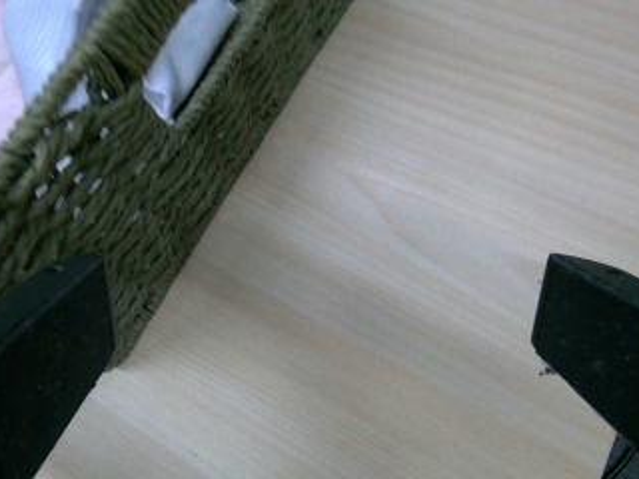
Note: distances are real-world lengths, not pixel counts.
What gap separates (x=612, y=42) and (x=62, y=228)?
0.262 metres

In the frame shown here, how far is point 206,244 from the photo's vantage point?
20.7 cm

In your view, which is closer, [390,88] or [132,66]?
[132,66]

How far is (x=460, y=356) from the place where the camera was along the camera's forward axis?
189 mm

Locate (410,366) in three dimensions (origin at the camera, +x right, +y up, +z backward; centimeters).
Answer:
(3.8, -5.4, -18.9)

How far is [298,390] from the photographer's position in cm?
18.8

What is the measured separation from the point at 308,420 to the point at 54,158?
0.463ft

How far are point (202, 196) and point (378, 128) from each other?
94 millimetres

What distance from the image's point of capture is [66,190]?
4.42 inches

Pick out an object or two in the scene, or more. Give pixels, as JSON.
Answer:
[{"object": "white cloth", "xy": [192, 50]}]

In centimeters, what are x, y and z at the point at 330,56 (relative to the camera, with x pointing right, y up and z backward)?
(0.5, 9.8, -23.3)

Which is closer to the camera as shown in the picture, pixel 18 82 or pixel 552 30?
pixel 18 82

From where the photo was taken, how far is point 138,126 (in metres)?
0.125

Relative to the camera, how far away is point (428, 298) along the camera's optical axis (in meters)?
0.196

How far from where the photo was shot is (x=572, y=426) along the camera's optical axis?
18.1cm

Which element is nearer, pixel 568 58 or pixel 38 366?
pixel 38 366

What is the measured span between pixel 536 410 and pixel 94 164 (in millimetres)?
187

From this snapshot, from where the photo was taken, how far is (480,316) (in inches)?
7.61
